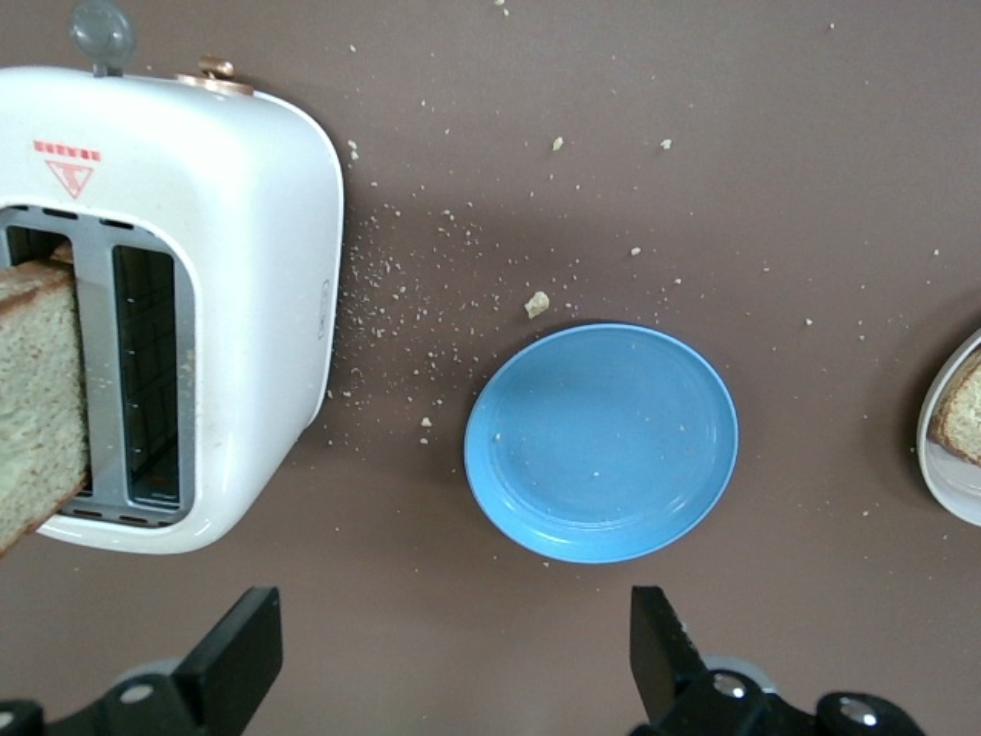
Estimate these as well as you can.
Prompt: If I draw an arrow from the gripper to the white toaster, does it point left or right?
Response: Left.

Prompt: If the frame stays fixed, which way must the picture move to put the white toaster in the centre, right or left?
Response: Right.

